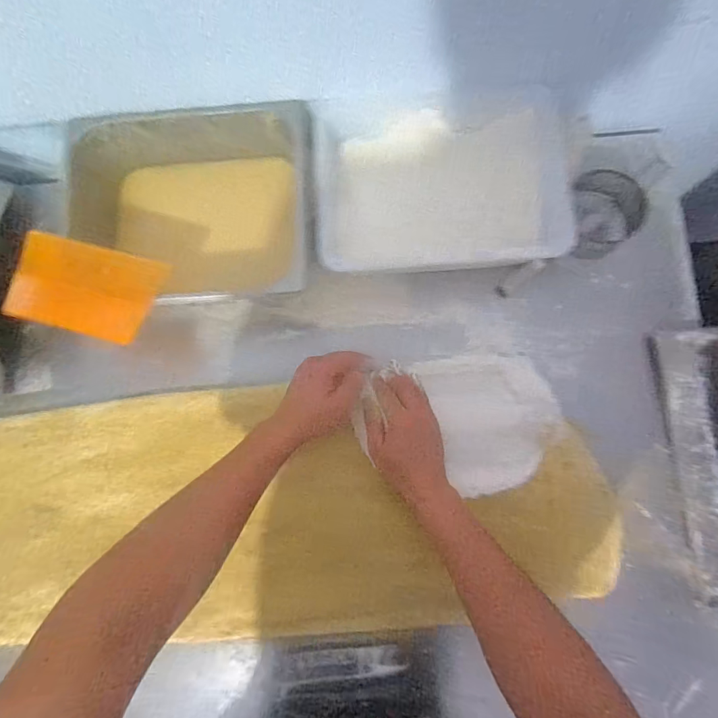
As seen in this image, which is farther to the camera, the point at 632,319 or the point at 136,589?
the point at 632,319

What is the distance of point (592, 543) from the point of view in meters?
0.522

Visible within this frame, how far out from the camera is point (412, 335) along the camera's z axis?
593 mm

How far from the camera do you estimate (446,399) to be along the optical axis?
56.1 centimetres

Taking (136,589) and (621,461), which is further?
(621,461)

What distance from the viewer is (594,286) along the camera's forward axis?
0.570 metres

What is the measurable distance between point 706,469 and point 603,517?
148 mm

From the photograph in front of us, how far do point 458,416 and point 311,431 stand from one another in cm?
20.5

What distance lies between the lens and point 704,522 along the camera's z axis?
518 millimetres

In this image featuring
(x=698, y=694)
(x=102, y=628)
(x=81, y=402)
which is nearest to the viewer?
(x=102, y=628)

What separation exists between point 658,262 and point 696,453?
0.258 m

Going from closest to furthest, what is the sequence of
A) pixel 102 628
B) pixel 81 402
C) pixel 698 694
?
1. pixel 102 628
2. pixel 698 694
3. pixel 81 402

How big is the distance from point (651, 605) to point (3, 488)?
0.887 m

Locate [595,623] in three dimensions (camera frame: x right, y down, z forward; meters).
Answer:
(0.289, 0.323, 0.500)

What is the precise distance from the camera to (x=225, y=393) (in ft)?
1.895

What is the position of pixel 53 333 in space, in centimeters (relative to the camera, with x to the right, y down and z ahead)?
(-47.2, -3.9, 63.2)

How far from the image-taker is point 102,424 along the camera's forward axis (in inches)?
22.74

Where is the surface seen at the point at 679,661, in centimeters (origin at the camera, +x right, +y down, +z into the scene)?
(38.4, 36.3, 49.0)

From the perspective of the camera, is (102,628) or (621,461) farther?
(621,461)

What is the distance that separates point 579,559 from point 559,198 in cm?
46.1

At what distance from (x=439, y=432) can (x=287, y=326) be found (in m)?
0.264

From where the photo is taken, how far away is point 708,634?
1.625ft

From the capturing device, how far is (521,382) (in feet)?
1.828
